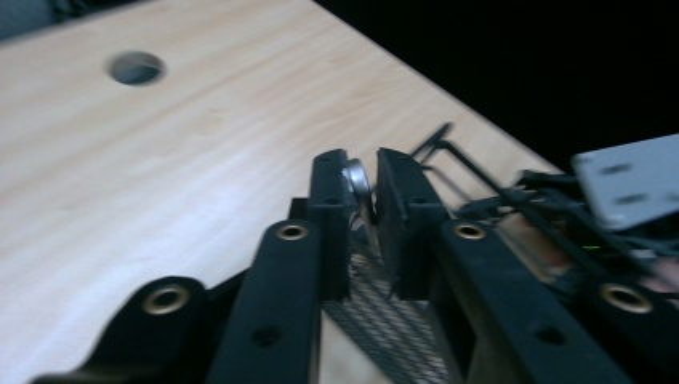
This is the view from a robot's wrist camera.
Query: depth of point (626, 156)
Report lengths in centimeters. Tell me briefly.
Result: Looks like 20.5 centimetres.
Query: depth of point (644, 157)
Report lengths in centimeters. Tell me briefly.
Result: Looks like 20.1 centimetres.
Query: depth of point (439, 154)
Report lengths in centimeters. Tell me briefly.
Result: Looks like 36.6 centimetres.
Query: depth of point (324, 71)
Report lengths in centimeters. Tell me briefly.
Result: Looks like 39.1 centimetres.
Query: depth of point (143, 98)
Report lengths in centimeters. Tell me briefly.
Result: Looks like 31.4 centimetres.
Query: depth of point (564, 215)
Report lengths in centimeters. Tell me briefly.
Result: Looks like 25.7 centimetres.
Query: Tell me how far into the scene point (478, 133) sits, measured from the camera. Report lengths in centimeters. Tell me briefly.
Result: Close to 39.4 centimetres.
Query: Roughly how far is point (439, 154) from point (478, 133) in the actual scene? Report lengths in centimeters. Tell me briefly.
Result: Roughly 6.5 centimetres in a straight line.
